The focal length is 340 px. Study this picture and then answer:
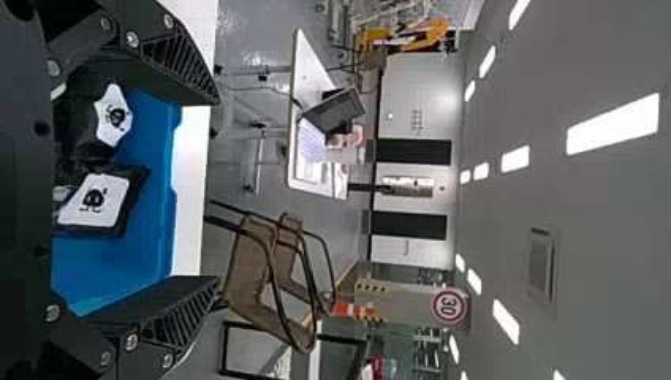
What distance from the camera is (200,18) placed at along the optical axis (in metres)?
0.578

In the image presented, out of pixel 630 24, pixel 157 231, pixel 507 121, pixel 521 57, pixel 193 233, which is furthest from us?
pixel 507 121

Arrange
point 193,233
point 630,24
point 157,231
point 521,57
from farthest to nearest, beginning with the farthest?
1. point 521,57
2. point 630,24
3. point 193,233
4. point 157,231

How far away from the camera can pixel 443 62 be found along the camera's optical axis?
8.829 m

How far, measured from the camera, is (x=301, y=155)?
1.317 metres

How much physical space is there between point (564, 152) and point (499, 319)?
2.948m

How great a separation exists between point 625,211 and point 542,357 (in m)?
2.125

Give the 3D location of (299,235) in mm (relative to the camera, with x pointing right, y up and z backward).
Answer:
(-219, -249, -1837)

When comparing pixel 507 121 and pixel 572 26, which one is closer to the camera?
pixel 572 26

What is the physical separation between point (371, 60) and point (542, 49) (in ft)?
7.330

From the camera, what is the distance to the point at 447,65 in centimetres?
881.9

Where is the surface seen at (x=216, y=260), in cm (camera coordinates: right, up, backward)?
(-76.7, -44.3, -210.6)

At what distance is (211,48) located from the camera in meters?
0.618

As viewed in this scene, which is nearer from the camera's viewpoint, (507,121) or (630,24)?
(630,24)

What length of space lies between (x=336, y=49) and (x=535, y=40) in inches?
108.99

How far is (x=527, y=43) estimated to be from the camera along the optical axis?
196.54 inches

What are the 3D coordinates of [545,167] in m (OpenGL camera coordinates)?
(2.480, 0.260, -4.148)

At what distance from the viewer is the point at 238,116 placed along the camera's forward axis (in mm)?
2288

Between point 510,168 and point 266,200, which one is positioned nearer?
point 266,200

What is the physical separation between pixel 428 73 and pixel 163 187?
9.350 metres

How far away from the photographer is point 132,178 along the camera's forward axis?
0.399 m

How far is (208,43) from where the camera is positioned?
1.994 ft

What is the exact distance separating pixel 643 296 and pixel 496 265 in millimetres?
3607
